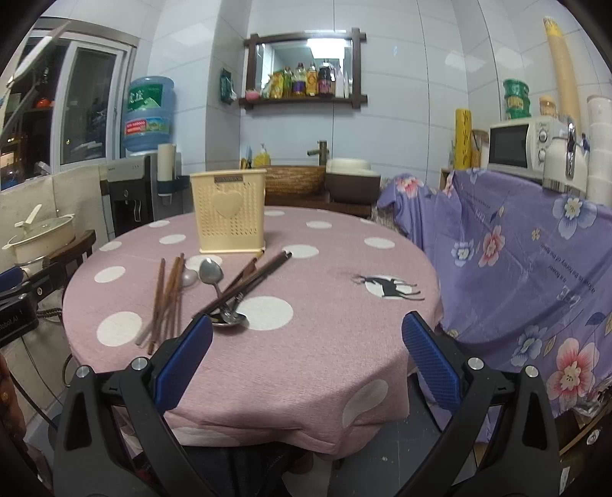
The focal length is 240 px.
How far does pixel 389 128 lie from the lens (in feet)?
3.98

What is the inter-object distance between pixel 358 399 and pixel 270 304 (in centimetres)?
15.8

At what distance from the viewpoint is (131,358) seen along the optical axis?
0.17 m

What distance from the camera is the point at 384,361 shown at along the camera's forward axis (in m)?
0.20

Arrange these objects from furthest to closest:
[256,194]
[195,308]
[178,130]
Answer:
1. [178,130]
2. [256,194]
3. [195,308]

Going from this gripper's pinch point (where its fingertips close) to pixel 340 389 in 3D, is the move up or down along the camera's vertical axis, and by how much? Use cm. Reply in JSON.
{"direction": "down", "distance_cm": 8.4}

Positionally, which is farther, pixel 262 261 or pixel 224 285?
pixel 262 261

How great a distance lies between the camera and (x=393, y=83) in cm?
109.9

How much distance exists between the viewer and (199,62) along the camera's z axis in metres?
0.85

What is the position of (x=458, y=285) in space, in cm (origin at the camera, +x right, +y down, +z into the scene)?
(59.2, 14.8, 76.8)

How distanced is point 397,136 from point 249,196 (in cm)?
118.5

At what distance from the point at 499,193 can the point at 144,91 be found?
5.178 feet

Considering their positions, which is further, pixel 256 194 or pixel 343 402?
pixel 256 194

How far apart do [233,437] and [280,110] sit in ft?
4.97

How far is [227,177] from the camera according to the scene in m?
0.39

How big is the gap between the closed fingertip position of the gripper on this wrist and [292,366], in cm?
10.0

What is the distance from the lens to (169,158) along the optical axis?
85.6cm

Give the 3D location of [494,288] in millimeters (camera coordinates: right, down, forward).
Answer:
(598, 132, 564)

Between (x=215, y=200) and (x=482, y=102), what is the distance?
4.839ft

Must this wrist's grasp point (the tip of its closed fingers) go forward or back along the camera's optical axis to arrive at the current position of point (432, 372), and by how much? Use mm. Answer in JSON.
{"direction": "back", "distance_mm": 56}

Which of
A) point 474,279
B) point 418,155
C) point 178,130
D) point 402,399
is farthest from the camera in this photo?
point 418,155

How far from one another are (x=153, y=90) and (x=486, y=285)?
5.212 ft

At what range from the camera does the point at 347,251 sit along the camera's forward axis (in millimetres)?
467

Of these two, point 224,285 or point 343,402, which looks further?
point 224,285

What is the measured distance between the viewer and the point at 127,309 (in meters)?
0.25

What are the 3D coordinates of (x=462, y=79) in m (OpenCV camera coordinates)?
(1.015, -1.092, 0.972)

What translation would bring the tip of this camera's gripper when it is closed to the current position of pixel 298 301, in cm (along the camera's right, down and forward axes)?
(-1.1, 3.3, 17.2)
